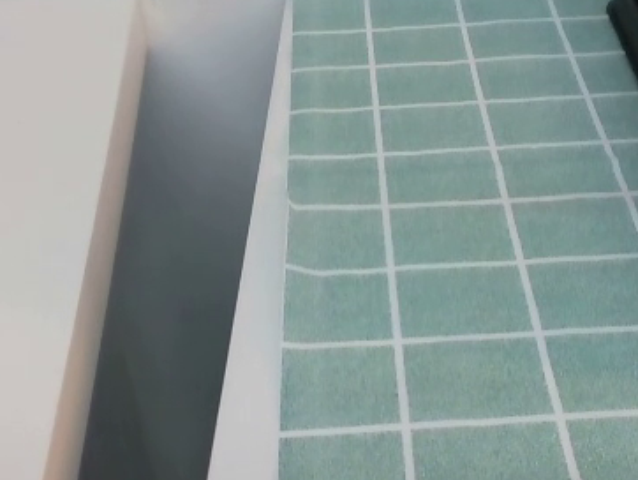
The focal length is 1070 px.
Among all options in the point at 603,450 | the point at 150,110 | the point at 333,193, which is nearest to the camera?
the point at 603,450

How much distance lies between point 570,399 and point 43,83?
12.78 inches

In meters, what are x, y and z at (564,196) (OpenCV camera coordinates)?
(0.100, -0.018, 0.432)

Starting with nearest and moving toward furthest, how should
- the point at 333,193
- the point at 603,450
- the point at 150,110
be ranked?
the point at 603,450, the point at 333,193, the point at 150,110

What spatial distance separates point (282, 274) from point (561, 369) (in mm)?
112

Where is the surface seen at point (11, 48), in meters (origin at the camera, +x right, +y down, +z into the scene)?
(-0.158, -0.098, 0.579)

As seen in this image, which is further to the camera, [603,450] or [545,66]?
[545,66]

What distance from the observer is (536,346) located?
0.363 meters

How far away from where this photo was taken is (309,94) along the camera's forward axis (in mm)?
511

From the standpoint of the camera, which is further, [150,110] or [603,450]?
[150,110]

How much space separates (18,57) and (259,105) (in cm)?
13.9

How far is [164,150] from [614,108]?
28.8 cm

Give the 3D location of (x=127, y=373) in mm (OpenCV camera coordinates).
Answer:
(-134, 94, 765)

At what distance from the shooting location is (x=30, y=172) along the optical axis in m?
0.484

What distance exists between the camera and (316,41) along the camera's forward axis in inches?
21.82

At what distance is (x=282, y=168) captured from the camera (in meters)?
0.463

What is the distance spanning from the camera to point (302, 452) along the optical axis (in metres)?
0.332

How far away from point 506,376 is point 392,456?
0.051 meters

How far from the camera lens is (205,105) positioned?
2.112 ft

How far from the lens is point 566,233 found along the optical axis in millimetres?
413

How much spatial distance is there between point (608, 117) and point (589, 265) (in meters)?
0.108

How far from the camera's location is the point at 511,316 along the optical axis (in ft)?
1.233

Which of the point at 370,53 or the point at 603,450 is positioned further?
the point at 370,53
